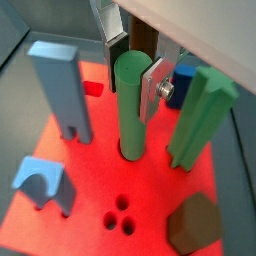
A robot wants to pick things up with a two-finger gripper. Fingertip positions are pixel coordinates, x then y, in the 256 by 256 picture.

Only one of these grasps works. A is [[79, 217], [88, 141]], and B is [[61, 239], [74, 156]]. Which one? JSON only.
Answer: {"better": "B", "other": "slips"}

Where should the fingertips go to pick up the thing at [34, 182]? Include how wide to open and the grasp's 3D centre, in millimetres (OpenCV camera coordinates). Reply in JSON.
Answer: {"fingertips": [[37, 229], [63, 153]], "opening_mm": 62, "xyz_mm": [-77, 47, 163]}

